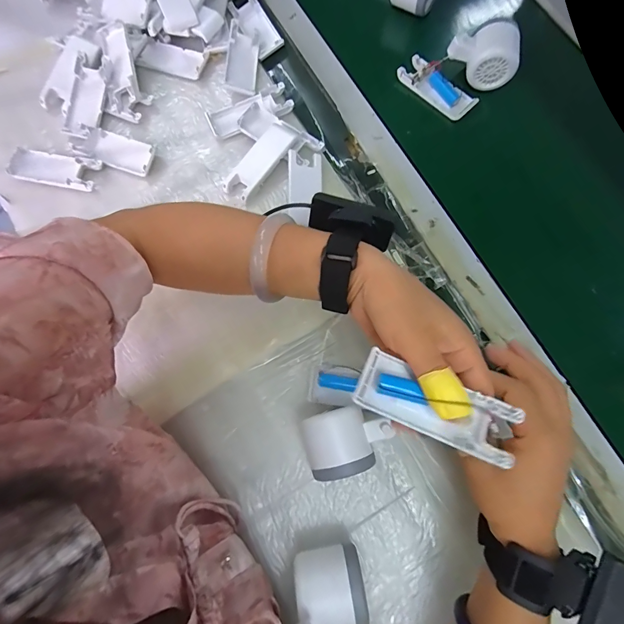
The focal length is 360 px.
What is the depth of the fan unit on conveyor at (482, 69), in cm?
45.1
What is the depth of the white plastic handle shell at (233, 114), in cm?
44.0
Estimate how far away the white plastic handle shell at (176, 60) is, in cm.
46.2
